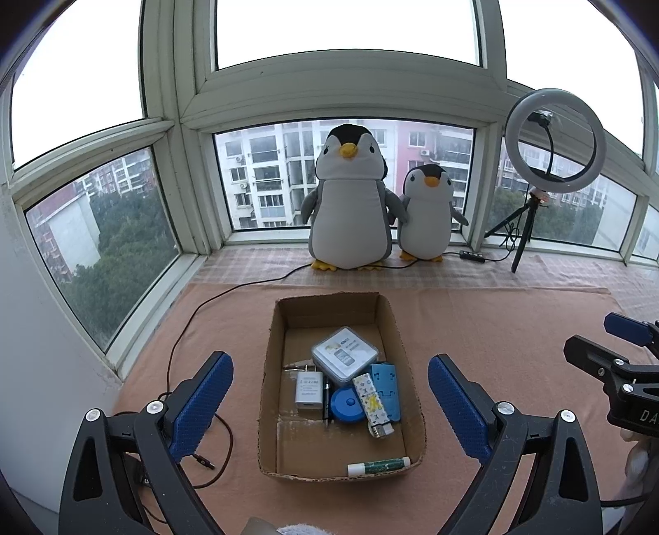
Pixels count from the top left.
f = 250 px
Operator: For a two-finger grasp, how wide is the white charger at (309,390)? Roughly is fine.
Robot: 3cm
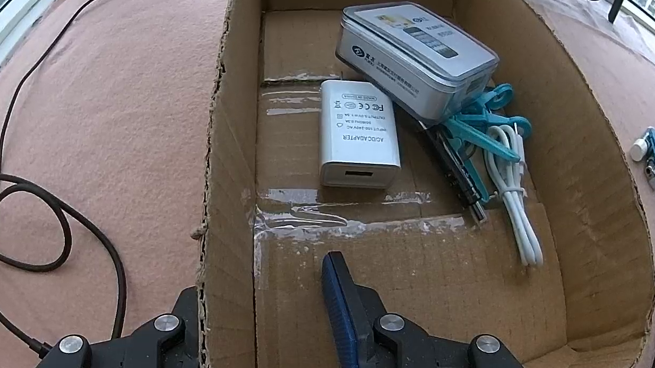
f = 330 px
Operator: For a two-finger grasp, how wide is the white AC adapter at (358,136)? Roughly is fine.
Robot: 3cm
